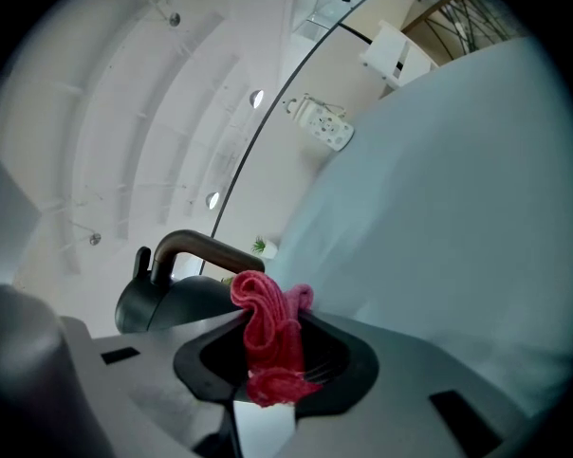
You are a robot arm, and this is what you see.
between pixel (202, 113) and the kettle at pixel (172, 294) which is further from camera Pixel (202, 113) is farther.
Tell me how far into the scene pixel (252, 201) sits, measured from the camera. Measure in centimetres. Somewhere near 48.3 centimetres.
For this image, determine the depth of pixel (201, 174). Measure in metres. I'd say 4.564 metres.
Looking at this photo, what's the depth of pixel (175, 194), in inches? It's 146.6 inches away.
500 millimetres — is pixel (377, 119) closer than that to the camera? yes
